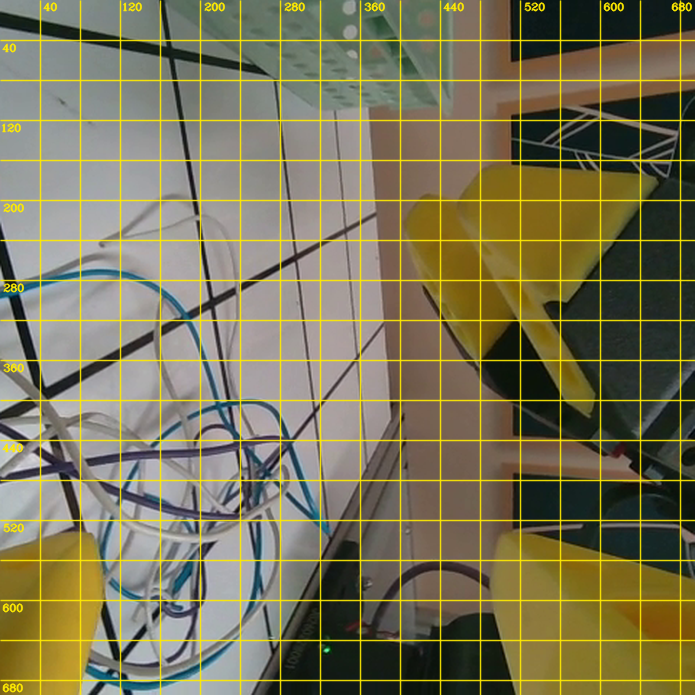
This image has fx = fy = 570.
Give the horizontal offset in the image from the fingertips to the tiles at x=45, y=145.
Left: 7 cm
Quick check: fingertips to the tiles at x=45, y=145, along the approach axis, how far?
Approx. 10 cm
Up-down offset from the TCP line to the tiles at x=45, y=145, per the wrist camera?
Up: 5 cm
